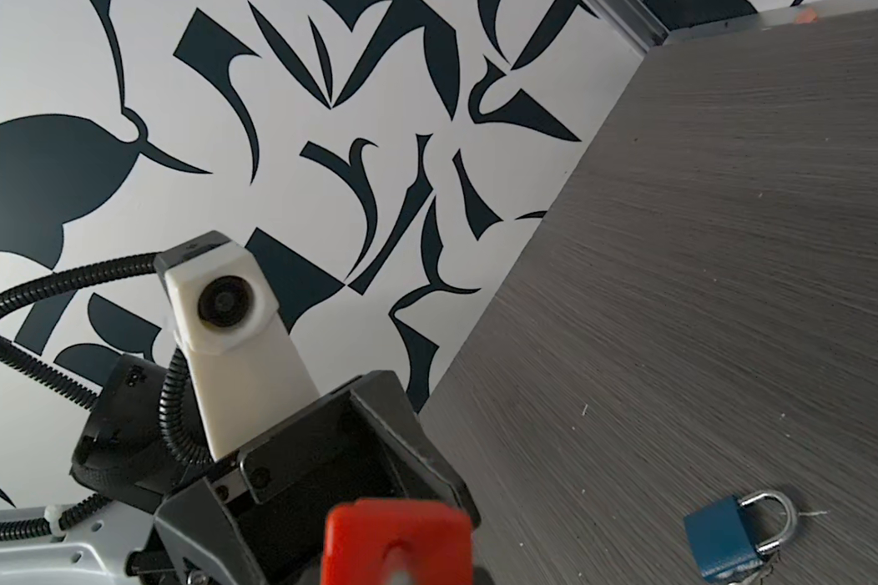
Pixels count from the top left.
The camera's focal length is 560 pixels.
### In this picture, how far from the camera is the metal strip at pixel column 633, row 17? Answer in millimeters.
712 mm.

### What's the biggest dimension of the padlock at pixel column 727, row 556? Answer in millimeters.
62 mm.

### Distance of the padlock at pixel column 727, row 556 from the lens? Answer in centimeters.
32.2 cm.

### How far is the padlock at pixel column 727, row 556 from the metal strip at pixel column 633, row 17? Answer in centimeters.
61.2 cm.

